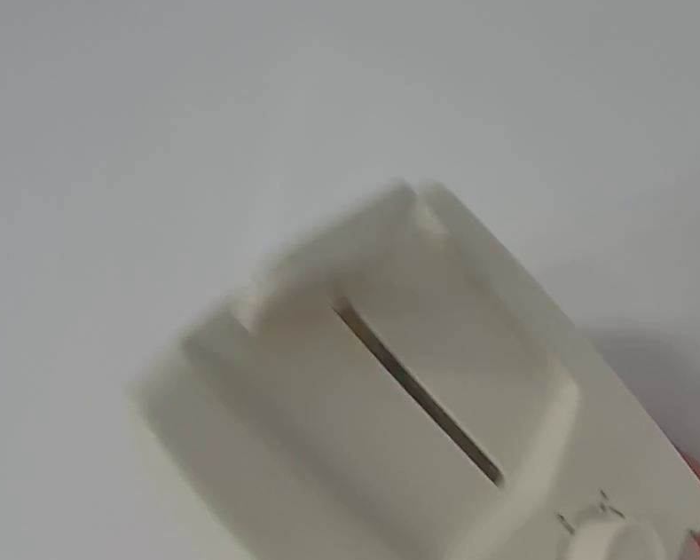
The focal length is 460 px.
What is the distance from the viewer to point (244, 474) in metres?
0.10

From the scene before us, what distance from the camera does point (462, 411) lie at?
0.12 meters

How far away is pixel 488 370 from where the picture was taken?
0.13m

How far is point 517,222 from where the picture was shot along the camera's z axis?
0.27 meters

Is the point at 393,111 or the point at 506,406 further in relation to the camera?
the point at 393,111

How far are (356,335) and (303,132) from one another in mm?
226

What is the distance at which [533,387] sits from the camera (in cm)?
12.7

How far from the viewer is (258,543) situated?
92 millimetres

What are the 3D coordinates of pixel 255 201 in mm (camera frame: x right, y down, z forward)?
(-66, -54, 341)

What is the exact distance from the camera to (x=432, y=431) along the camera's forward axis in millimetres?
115

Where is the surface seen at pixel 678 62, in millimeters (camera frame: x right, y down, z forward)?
(169, -138, 217)

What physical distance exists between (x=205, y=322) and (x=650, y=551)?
0.437 ft

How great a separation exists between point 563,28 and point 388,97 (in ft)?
0.36

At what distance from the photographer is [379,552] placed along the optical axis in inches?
3.80

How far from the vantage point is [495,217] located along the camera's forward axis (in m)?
0.27

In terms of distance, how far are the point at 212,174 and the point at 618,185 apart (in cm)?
27.2

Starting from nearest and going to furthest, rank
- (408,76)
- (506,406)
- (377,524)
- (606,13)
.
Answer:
(377,524), (506,406), (606,13), (408,76)

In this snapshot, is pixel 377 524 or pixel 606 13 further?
pixel 606 13

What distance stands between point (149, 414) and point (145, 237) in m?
0.32

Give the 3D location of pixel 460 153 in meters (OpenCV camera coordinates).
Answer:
(0.061, -0.076, 0.276)

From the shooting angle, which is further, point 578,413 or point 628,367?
point 628,367

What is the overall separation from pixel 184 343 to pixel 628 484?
0.13 meters

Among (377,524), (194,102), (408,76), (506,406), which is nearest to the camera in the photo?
(377,524)
